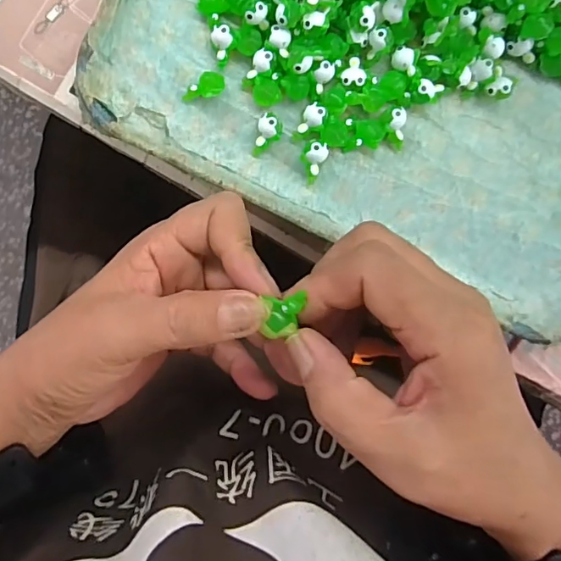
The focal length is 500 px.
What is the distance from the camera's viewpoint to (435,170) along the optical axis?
0.310 metres

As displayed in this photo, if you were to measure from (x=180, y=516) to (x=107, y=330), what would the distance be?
96 mm

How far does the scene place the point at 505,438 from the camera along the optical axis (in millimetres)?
207

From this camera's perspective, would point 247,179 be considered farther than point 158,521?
Yes

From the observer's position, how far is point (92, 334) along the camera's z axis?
0.700 ft

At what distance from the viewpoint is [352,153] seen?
30.3 cm

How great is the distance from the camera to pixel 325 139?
11.38 inches

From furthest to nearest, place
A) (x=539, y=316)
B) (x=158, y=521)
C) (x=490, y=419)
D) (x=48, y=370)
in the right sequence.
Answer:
(x=539, y=316) > (x=158, y=521) > (x=48, y=370) > (x=490, y=419)

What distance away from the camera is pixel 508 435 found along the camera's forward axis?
0.682 feet

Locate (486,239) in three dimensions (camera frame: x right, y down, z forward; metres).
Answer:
(0.126, -0.030, 0.319)

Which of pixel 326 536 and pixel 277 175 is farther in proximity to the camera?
pixel 277 175

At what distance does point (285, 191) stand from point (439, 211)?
9.6 cm

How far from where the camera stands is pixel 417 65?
287mm

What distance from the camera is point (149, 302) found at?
21.4cm

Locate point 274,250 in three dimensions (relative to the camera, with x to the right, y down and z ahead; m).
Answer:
(-0.005, -0.023, 0.328)

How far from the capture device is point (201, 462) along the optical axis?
289 millimetres

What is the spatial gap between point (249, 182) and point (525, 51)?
0.606 ft

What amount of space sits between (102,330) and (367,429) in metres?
0.112

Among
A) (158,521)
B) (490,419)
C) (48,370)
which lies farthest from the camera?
(158,521)

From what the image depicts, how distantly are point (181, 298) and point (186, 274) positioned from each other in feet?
0.116

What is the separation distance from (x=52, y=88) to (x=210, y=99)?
9.9cm

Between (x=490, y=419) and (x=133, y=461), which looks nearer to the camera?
(x=490, y=419)

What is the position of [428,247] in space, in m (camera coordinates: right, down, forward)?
(0.090, -0.024, 0.317)
